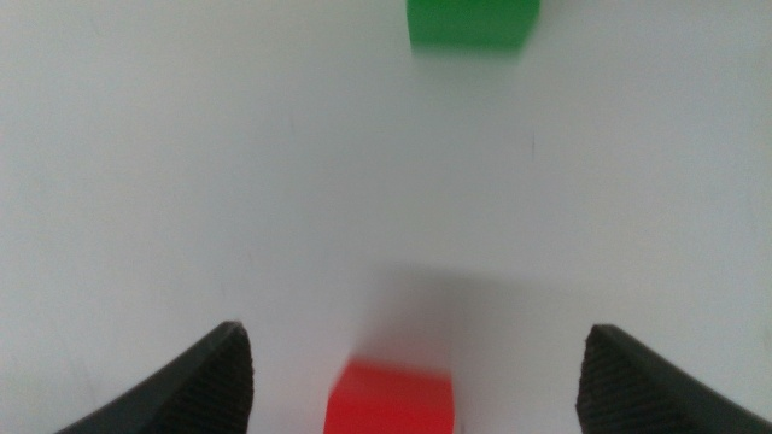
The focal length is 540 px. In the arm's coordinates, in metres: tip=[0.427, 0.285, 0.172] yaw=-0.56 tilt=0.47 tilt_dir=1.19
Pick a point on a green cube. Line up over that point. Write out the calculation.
Green cube: pixel (472, 24)
Spot straight below the gripper: (426, 322)
Error right in the picture ≈ 0.021 m
Error up in the picture ≈ 0.124 m
Picture right, in the arm's axes = (cos(yaw), sin(yaw)) = (cos(-0.56), sin(-0.56)) = (0.847, -0.531)
Picture up, in the arm's axes = (-sin(yaw), cos(yaw)) = (0.531, 0.847)
Move = error right * picture right + error up * picture up = 0.021 * (0.847, -0.531) + 0.124 * (0.531, 0.847) = (0.084, 0.094) m
Goal = tip + move = (0.427, 0.285) + (0.084, 0.094) = (0.511, 0.379) m
Distance to move = sqrt(0.084^2 + 0.094^2) = 0.126 m
Lined up before moving (within 0.02 m)? 0.126 >= 0.02, so no
